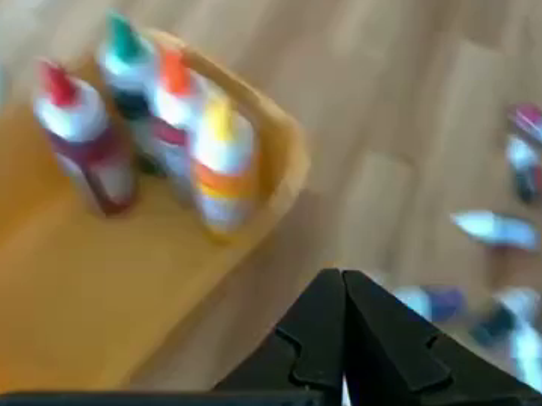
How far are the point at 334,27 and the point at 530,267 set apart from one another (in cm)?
24.8

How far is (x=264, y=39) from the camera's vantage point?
40.5 cm

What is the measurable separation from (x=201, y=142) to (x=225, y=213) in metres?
0.052

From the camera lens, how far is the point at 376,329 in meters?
0.075

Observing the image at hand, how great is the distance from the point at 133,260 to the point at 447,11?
34.2cm

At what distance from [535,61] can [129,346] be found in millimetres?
388

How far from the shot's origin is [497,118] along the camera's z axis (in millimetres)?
373

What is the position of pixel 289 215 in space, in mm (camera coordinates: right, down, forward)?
(13, 8, 329)

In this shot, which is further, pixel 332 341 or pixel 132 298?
pixel 132 298

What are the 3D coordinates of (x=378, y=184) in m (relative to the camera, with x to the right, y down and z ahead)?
(0.076, -0.013, 0.342)

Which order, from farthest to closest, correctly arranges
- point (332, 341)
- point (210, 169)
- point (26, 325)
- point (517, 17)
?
point (517, 17) > point (26, 325) > point (210, 169) > point (332, 341)

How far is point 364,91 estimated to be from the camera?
382mm

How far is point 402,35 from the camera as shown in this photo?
413 millimetres

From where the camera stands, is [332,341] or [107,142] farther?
[107,142]

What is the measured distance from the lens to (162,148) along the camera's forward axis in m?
0.282

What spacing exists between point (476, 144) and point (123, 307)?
27.3 centimetres

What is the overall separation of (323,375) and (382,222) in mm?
276

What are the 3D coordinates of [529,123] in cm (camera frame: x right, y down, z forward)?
(19.6, -6.1, 35.9)

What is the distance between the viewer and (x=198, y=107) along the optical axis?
24.9cm

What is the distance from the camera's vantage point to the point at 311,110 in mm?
371

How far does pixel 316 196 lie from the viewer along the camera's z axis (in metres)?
0.336

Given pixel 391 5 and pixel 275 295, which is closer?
pixel 275 295

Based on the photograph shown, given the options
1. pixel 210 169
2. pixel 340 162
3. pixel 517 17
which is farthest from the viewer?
pixel 517 17
